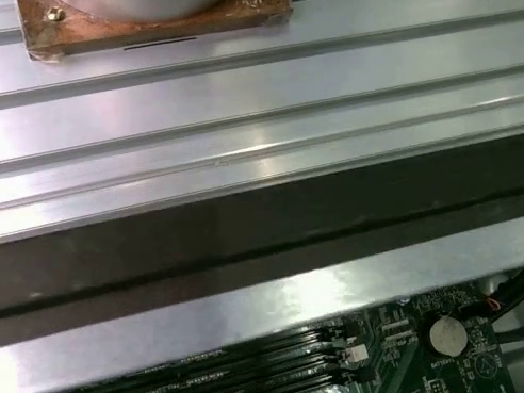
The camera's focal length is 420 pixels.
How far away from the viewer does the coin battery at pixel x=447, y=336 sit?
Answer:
The depth is 20.8 cm.
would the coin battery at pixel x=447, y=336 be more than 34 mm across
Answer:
no
